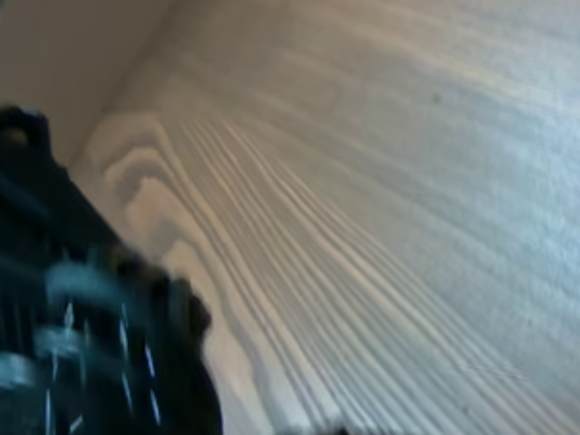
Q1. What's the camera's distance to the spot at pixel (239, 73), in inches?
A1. 25.1 in

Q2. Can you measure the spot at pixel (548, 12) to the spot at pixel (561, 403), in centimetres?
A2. 24.1 cm

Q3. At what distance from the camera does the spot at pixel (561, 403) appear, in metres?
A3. 0.275 m

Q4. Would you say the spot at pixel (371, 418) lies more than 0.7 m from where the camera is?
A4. nope

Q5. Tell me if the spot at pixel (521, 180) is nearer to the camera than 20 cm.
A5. nope

